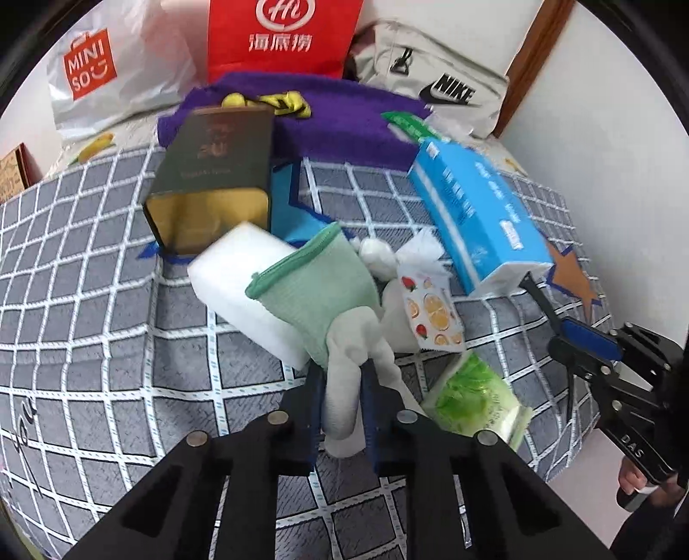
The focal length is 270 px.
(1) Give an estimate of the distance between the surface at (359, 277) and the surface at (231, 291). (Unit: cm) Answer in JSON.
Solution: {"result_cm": 6.4}
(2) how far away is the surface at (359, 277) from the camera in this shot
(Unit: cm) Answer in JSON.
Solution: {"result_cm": 13.3}
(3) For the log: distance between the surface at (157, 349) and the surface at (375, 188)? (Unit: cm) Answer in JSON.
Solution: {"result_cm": 22.9}
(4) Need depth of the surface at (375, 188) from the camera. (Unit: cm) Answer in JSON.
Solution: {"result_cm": 24.2}
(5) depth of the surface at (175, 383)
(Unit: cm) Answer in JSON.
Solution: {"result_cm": 12.4}
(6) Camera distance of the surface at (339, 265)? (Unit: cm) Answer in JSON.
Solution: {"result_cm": 12.8}
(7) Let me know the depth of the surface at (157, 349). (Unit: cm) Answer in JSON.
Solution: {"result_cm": 12.6}
